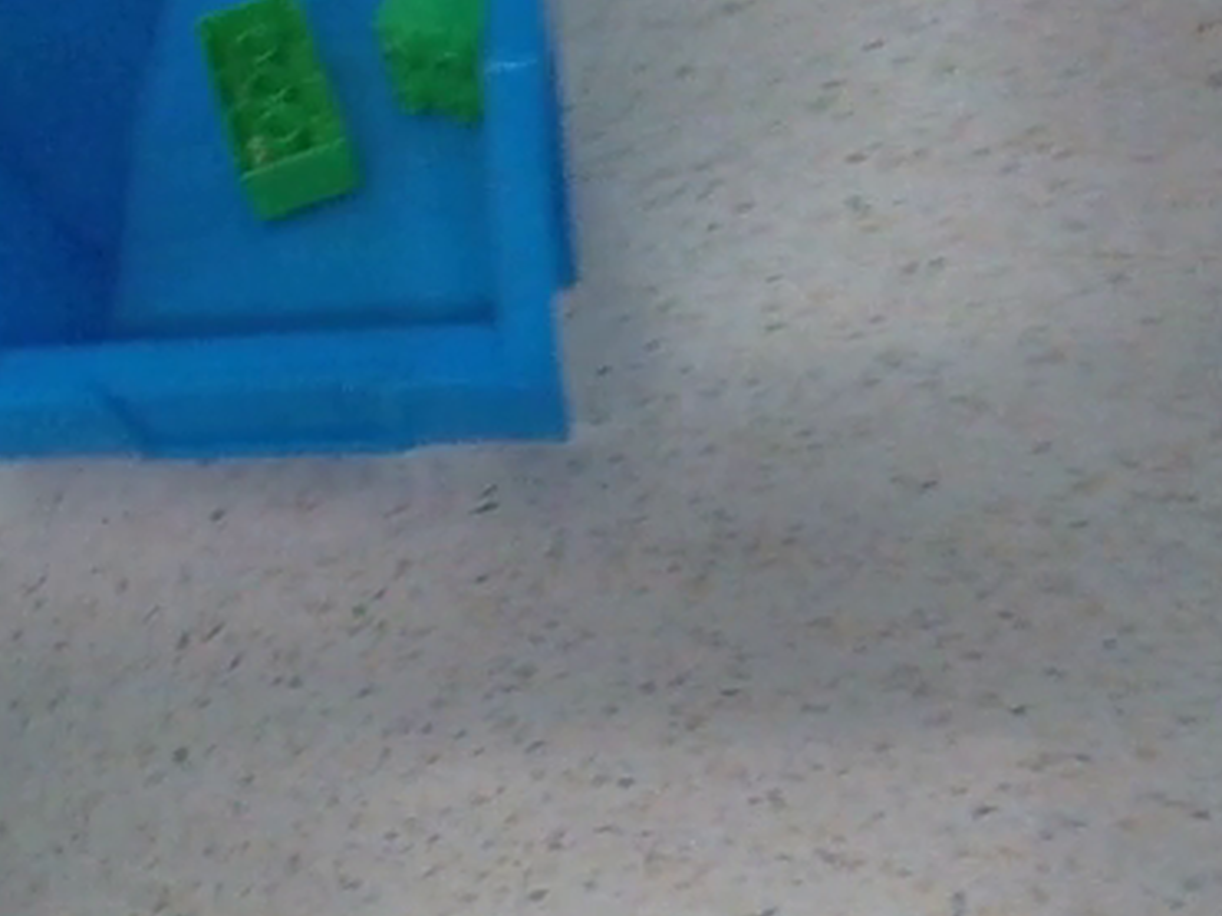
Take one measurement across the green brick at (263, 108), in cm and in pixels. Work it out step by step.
Physical size: about 3.2 cm
Edge pixels: (224, 122), (330, 86)
Size in pixels = sqrt((330 - 224)^2 + (122 - 86)^2) = 112 px
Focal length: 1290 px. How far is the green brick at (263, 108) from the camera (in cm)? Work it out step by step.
Depth = focal length * physical size / size in pixels = 1290 * 3.2 / 112 = 36.9 cm
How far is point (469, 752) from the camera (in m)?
0.32
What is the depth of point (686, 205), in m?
0.36
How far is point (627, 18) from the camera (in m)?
0.39
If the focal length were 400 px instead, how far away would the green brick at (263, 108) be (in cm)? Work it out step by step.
Depth = focal length * physical size / size in pixels = 400 * 3.2 / 112 = 11.4 cm
